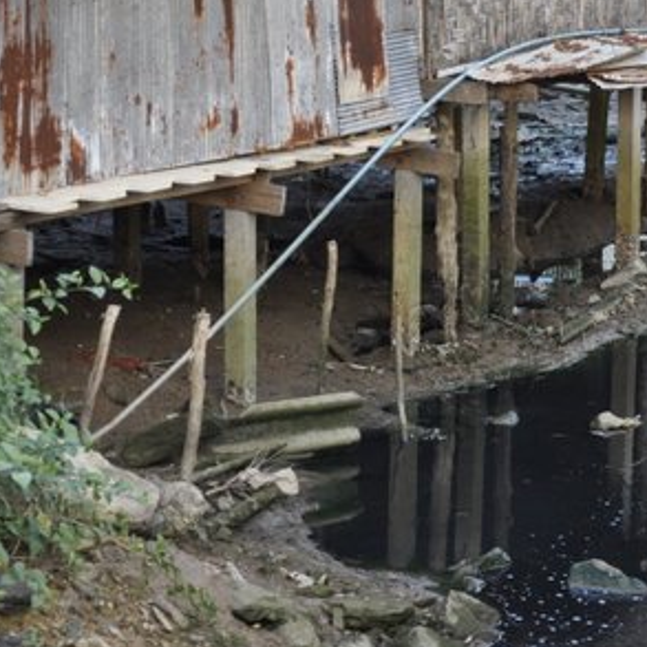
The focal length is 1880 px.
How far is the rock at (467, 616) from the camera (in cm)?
926.6
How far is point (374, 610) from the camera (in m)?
8.82
